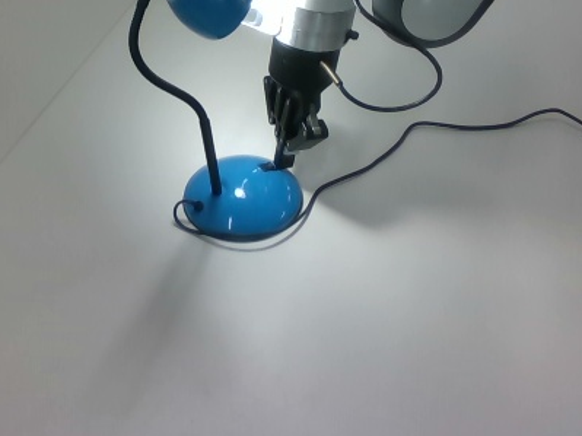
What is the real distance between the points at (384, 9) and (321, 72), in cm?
14.3
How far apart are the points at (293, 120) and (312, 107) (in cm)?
3.1
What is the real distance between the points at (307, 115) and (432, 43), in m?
0.19
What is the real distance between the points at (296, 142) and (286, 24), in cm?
14.4
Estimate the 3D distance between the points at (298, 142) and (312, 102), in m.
0.05
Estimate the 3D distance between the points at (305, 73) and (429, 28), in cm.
17.2
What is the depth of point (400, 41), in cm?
83.4
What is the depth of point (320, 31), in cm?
90.3
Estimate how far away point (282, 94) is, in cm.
100.1
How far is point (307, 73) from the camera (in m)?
0.94
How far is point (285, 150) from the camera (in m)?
1.03
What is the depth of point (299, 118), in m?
0.97
